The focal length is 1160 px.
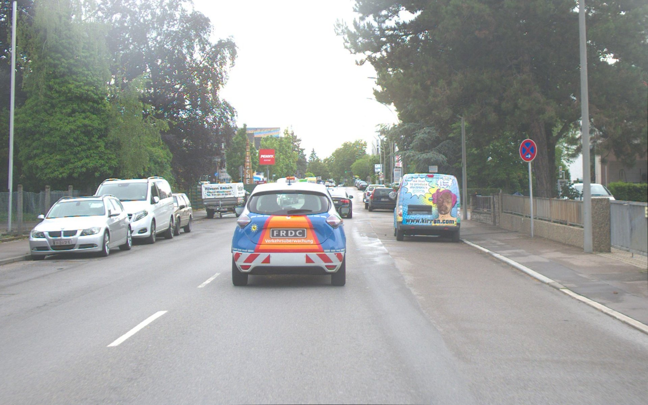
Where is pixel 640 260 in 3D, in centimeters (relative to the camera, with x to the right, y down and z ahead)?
(593, 115, 2151)

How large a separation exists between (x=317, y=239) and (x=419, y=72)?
18.9 metres

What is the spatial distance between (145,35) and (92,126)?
2681 cm

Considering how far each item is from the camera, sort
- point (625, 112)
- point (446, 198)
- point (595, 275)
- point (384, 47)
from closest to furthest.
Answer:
point (595, 275)
point (446, 198)
point (625, 112)
point (384, 47)

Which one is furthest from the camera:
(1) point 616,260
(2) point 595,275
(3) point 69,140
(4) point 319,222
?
(3) point 69,140

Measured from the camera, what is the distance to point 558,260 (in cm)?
2242

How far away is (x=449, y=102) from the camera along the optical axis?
3342cm

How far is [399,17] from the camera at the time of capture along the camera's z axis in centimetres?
3703

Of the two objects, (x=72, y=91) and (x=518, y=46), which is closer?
(x=518, y=46)

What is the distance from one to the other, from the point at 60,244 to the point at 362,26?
47.9ft

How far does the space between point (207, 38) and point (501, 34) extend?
37.4 meters

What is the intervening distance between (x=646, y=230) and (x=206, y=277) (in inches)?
348

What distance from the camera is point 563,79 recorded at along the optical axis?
3469cm

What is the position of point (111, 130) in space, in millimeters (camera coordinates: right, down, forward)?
(-7808, -2510, 42835)

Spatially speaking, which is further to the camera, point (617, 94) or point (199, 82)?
point (199, 82)

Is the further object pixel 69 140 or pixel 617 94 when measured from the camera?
pixel 69 140

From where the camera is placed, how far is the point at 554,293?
16.5 m

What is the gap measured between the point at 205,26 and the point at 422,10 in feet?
102

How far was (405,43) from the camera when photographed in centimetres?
3607

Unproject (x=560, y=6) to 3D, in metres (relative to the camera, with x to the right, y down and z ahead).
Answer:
(6.58, -5.24, 31.84)

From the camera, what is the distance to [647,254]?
2389 cm

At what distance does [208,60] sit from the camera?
6811cm

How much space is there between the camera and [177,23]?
2597 inches
